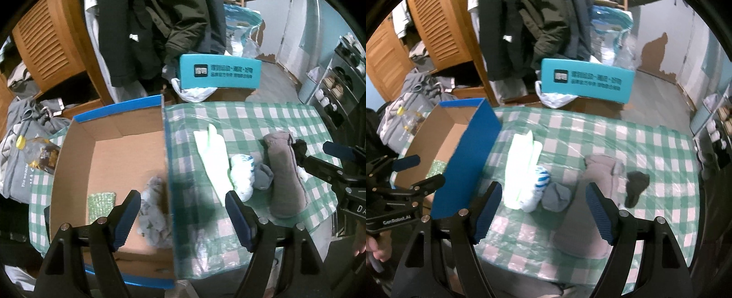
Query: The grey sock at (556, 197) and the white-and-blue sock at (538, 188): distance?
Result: Estimated: 3.8 centimeters.
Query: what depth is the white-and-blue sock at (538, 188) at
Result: The white-and-blue sock at (538, 188) sits about 25.2 centimeters away.
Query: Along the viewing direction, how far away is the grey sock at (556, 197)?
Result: Its depth is about 24.6 centimeters.
